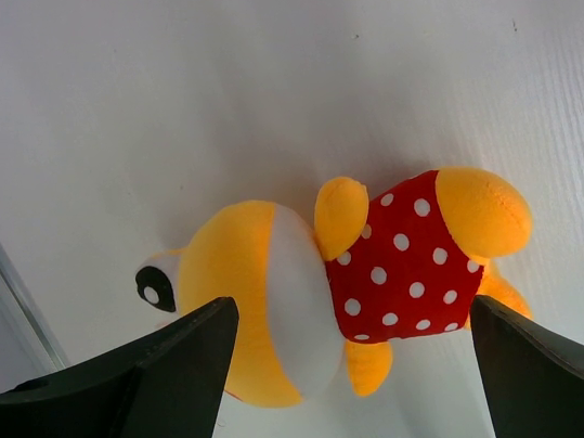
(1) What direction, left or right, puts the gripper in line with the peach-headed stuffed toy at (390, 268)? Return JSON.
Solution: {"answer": "right"}
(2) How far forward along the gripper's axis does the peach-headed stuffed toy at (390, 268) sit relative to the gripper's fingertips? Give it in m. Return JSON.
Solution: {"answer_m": 0.041}
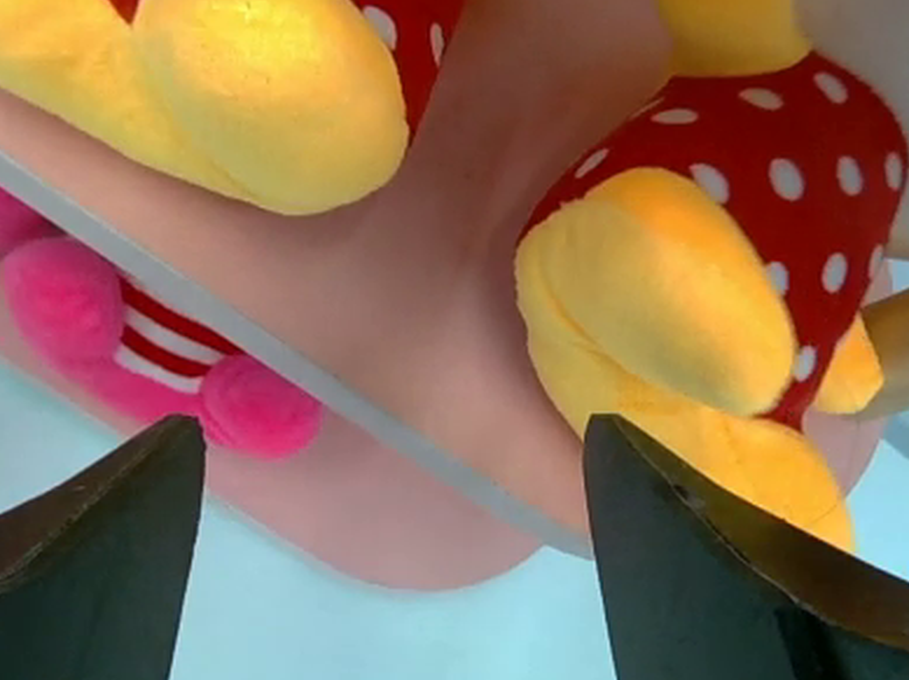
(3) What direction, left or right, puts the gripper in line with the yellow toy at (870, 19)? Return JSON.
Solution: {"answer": "right"}
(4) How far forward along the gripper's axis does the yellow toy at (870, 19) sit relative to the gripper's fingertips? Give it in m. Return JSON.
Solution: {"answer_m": 0.084}
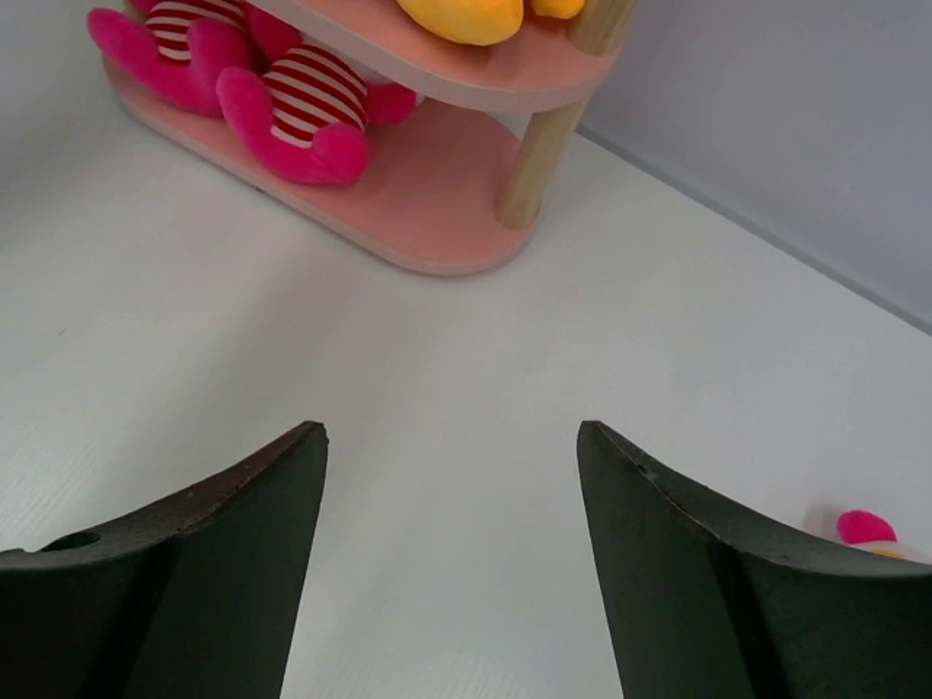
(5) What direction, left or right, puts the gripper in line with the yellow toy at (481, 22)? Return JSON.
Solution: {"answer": "right"}
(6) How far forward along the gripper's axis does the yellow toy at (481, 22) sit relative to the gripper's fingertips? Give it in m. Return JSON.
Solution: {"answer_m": 0.203}
